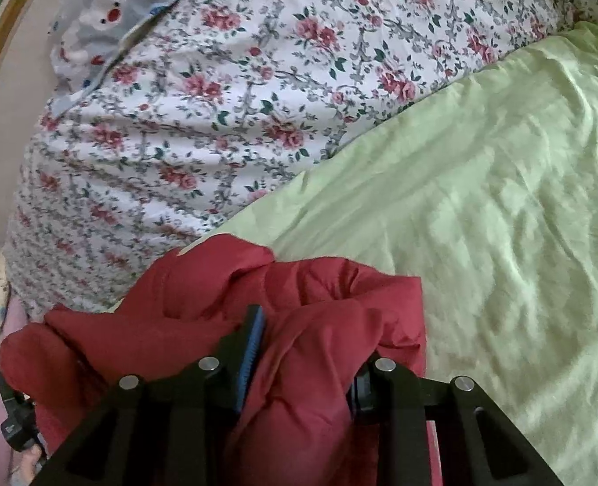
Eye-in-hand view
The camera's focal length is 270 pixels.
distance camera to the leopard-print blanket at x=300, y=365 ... not visible
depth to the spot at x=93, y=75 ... 23.6 centimetres
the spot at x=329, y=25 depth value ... 23.5 centimetres
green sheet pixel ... x=488, y=205
